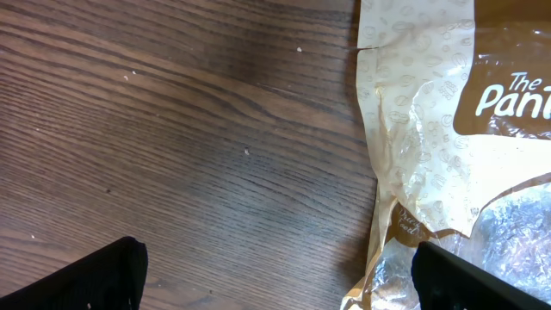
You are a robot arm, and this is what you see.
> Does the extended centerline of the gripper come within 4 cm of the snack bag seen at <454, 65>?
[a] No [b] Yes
[a]
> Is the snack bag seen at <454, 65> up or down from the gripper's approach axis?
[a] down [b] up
[b]
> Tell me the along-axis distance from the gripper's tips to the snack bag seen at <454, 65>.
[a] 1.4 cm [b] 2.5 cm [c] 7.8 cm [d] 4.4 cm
[d]
